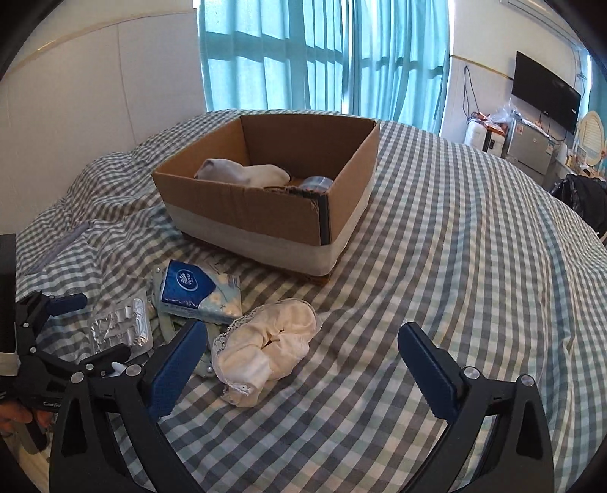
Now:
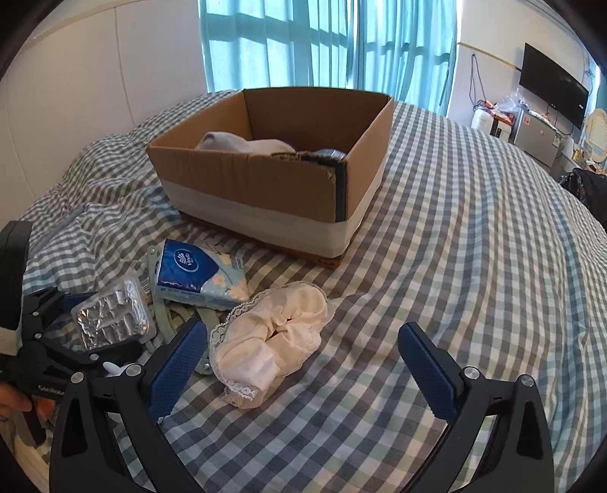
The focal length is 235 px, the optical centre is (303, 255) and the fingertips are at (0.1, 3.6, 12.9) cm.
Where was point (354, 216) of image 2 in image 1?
[338, 240]
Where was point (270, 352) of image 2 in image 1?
[265, 357]
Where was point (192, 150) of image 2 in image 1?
[194, 180]
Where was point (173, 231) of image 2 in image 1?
[177, 250]
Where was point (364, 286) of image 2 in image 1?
[350, 301]
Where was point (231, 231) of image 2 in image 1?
[229, 252]
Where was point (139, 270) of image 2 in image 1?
[146, 287]
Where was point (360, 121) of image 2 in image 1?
[348, 148]
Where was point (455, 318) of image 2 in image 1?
[432, 329]
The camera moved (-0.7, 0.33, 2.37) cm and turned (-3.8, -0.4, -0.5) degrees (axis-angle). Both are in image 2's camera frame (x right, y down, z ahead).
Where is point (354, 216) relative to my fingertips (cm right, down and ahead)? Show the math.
Same point in image 1: (338, 240)
Lens distortion: small
Without the rotation = (338, 240) rotated by (3.8, 0.4, 0.5) degrees = (340, 225)
Shift in x = 340 - 354 = -14 px
Pixels from centre = 340 - 303 = 37 px
Depth = (focal length * move right - pixels from centre * move ahead) / shift = (235 * (-0.7) - 37 * 2.37) / (-14) = (-164.5 - 87.69) / (-14) = -252.19 / (-14) = 18.0 cm
Right of the camera = (x - centre x) * depth / focal length = (354 - 303) * 18.0 / 235 = 3.9 cm
Down from the camera = (y - centre y) * depth / focal length = (216 - 255) * 18.0 / 235 = -3.0 cm
From the fingertips = (right, down, depth) - fingertips = (3.9, -3.0, 18.0) - (0.1, 3.6, 12.9) = (3.8, -6.6, 5.1) cm
Between the fingers? no
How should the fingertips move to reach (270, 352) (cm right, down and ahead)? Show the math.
Same point in image 1: (265, 357)
Lens distortion: too large to triangulate
Depth by eye: about 12.7 cm
Right of the camera: about -1.9 cm
Down from the camera: about 5.7 cm
From the fingertips = (right, down, depth) - fingertips = (-1.9, 5.7, 12.7) - (0.1, 3.6, 12.9) = (-2.0, 2.1, -0.2) cm
Between the fingers? no
